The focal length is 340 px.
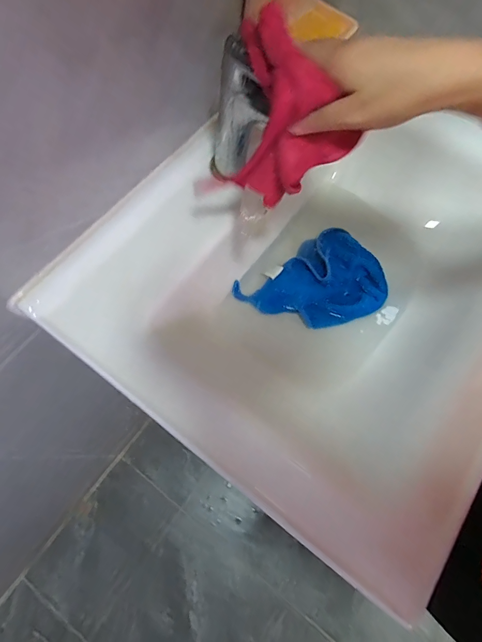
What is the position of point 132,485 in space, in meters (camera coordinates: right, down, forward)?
(-0.334, 0.508, 1.055)

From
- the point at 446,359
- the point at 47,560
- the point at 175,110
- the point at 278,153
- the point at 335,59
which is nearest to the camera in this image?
the point at 335,59

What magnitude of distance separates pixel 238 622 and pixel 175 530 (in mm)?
297

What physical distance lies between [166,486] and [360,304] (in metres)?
0.883

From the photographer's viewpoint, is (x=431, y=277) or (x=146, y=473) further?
(x=146, y=473)

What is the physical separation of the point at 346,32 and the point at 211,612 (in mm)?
1319

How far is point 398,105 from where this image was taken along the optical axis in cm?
24.2

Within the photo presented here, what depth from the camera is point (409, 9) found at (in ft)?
1.503

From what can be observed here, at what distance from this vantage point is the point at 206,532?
1.031 meters

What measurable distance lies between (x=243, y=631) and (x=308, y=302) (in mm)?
1011

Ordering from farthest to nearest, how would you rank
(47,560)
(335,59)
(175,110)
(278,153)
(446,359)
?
(47,560) → (446,359) → (175,110) → (278,153) → (335,59)

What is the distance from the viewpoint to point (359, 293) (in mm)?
505

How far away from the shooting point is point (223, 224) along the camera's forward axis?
482 mm

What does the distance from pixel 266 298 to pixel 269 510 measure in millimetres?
287

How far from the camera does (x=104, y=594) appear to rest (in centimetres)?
96.3

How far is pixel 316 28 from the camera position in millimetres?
436

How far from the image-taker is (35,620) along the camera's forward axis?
0.928m

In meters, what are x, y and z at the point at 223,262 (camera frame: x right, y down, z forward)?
(-0.026, -0.084, 0.496)

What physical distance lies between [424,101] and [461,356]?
1.098ft

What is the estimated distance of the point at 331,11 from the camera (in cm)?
43.2

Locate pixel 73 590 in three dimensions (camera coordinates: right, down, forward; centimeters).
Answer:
(-46.8, 75.3, 95.7)

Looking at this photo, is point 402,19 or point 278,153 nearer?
point 278,153

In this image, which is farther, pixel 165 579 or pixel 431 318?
pixel 165 579
